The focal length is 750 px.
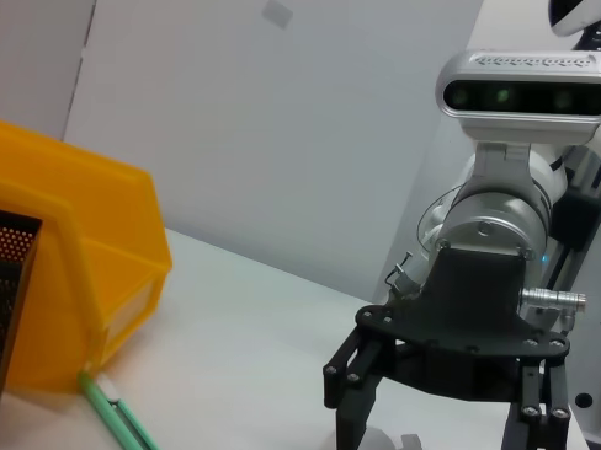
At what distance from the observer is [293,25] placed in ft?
2.681

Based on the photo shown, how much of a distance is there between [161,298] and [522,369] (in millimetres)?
355

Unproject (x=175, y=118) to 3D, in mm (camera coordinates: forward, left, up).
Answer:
(849, 142, 121)

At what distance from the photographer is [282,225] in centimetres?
86.2

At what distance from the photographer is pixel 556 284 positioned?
203.2 cm

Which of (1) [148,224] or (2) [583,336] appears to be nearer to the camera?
(1) [148,224]

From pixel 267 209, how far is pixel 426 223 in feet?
4.397

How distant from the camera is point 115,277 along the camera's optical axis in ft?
1.701

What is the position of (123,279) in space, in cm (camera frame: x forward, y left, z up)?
(51.7, 12.3, -3.8)

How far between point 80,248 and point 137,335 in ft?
0.539

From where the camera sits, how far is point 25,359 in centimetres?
42.4

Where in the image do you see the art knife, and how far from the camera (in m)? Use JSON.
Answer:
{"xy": [132, 439], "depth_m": 0.404}

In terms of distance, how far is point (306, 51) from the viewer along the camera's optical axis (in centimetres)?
82.1

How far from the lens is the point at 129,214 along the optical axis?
52.6cm

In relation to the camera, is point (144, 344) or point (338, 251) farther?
point (338, 251)

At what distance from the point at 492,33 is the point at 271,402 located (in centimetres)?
215.0

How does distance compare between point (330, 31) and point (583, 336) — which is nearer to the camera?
point (330, 31)

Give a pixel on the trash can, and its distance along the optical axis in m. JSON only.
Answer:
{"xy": [65, 242], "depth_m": 0.399}

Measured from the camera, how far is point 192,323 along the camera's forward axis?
60.4cm
